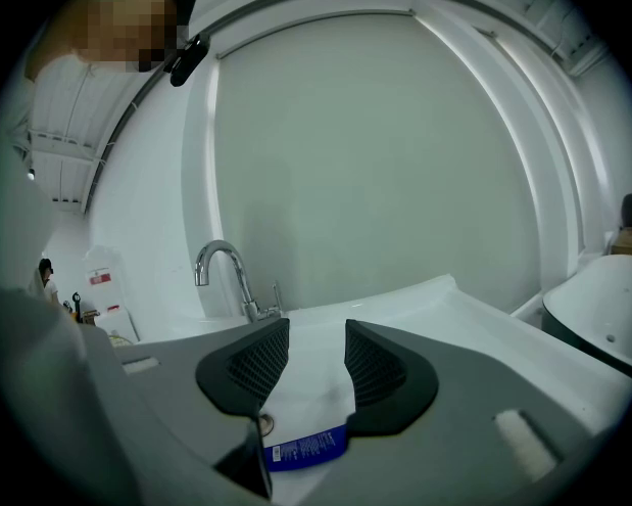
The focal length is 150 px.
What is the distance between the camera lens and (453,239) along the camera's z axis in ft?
1.455

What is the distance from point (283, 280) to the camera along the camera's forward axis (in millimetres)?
567

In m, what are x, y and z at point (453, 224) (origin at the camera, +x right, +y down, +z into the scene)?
(0.494, -0.098, 0.438)

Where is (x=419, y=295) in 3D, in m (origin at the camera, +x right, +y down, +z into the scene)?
(0.256, 0.109, 0.337)

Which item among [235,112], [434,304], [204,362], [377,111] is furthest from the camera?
[235,112]

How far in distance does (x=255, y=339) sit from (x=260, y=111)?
845mm

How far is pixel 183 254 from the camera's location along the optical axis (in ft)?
1.487

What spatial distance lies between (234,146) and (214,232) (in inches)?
15.57

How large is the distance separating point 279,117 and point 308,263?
62.4 centimetres

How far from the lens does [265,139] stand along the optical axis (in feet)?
1.738

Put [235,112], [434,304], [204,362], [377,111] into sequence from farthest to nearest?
[235,112], [377,111], [434,304], [204,362]

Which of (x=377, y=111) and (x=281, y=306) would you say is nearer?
(x=281, y=306)

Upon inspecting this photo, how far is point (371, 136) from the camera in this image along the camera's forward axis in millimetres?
460

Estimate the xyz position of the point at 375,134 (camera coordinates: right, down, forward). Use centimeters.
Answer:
(21.8, -43.2, 45.7)

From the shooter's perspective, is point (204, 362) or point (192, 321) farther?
point (192, 321)

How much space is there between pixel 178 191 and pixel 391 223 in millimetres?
784

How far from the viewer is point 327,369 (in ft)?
0.910

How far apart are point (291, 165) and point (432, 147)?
1.776 feet

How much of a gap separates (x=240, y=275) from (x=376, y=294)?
430 mm

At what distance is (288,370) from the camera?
11.52 inches

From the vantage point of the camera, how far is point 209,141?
567mm

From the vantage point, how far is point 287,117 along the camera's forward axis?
1.656ft

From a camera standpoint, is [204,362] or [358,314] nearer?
[204,362]
